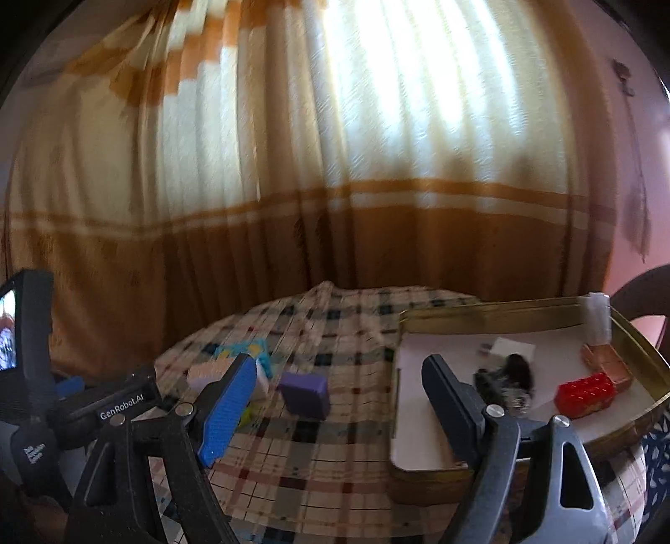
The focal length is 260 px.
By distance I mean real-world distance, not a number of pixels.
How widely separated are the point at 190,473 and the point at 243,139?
0.829 m

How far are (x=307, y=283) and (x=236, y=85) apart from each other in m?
0.703

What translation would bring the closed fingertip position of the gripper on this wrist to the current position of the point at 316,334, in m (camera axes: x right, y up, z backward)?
(-0.030, -0.026, -0.217)

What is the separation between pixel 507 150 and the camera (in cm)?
41.9

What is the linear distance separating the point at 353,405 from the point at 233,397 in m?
0.164

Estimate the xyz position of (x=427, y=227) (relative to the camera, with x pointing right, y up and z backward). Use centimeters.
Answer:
(19.6, 13.5, -52.9)

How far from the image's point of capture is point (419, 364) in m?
0.254

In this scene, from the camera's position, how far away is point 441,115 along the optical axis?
44.5 cm

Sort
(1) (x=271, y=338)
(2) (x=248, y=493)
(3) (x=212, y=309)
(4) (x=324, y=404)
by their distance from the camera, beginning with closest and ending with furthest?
1. (2) (x=248, y=493)
2. (4) (x=324, y=404)
3. (1) (x=271, y=338)
4. (3) (x=212, y=309)

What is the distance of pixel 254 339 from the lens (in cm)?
34.0

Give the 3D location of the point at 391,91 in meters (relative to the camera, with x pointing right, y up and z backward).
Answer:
(0.127, 0.469, -0.468)

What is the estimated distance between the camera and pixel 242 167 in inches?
27.09

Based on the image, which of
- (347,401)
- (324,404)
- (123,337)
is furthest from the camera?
(123,337)

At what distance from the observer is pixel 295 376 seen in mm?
216

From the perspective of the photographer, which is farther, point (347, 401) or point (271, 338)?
point (271, 338)

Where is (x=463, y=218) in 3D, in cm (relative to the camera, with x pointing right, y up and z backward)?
(27.9, 15.7, -51.0)

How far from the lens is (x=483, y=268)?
1.659 ft

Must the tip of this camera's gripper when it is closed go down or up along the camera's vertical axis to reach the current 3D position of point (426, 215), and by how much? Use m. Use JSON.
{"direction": "up", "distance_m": 0.195}

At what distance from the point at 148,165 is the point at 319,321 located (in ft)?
3.983

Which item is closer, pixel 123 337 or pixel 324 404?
pixel 324 404

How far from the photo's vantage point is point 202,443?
60mm

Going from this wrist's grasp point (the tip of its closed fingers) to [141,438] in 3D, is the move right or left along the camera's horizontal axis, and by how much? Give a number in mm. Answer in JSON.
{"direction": "left", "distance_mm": 66}

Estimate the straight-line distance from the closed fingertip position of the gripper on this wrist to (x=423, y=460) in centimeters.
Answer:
10.9

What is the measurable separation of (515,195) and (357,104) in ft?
1.375

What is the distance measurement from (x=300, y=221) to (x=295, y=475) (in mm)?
633

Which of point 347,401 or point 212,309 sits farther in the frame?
point 212,309

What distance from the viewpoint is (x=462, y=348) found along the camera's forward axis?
260mm
